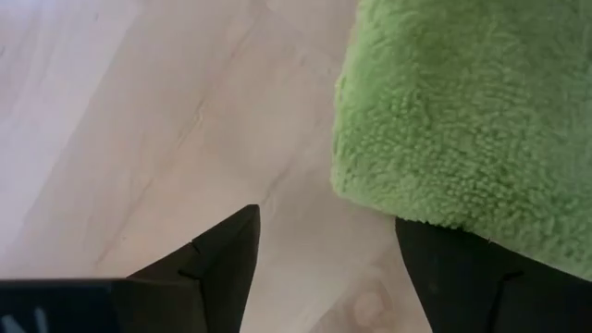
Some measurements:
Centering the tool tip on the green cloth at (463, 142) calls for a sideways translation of 3.7 cm right.
